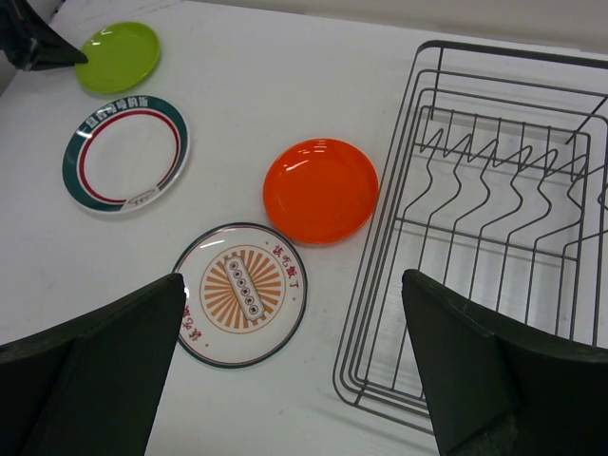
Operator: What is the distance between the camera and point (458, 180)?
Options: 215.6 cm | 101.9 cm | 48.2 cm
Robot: 48.2 cm
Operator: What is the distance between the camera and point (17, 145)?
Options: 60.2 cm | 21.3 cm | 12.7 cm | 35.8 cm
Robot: 60.2 cm
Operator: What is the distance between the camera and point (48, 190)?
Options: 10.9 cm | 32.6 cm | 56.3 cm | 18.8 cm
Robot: 56.3 cm
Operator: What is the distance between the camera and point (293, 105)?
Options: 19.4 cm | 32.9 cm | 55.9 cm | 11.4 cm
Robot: 55.9 cm
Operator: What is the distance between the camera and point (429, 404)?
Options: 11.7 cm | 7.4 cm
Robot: 11.7 cm
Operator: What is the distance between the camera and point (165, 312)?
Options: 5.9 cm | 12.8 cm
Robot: 12.8 cm
